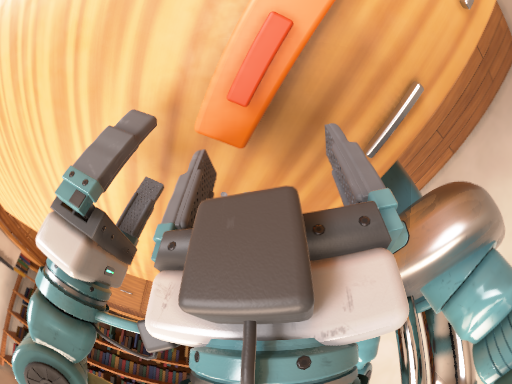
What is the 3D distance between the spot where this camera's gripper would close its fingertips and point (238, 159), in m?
0.099

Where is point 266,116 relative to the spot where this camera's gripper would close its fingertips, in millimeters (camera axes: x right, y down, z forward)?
(3, -49, 51)

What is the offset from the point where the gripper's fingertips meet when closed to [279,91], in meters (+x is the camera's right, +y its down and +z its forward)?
(0.016, -0.070, 0.029)

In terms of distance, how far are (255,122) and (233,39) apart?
0.071m

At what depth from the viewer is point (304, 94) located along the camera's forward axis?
0.185 metres

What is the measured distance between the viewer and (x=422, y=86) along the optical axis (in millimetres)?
145

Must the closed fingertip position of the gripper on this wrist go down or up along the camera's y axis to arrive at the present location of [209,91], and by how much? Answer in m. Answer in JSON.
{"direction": "up", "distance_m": 0.046}

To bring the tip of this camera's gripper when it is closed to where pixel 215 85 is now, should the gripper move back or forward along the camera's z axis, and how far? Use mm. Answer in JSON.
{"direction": "back", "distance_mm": 20}

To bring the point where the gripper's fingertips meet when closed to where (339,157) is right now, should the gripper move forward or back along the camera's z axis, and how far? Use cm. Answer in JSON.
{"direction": "back", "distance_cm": 4.7}

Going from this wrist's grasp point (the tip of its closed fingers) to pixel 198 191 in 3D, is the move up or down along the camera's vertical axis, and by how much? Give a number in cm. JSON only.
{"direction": "down", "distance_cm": 3.3}

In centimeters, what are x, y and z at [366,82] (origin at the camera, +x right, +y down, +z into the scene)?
(11.9, -11.8, 16.7)

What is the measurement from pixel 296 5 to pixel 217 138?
0.422ft

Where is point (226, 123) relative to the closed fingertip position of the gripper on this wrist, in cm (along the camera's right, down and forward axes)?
(-3.4, -2.4, 0.5)

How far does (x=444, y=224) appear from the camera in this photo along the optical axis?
0.508 feet

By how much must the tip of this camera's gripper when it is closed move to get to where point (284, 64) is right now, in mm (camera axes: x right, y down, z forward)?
(12, -60, -32)

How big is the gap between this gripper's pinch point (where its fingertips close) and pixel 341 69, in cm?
12.0

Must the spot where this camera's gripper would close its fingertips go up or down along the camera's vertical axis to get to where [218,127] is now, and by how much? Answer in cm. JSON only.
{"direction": "up", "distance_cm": 2.2}

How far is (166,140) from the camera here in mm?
225

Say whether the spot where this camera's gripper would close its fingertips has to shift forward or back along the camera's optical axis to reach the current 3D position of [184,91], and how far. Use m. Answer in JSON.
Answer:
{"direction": "forward", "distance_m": 0.027}

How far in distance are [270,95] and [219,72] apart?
0.043 m
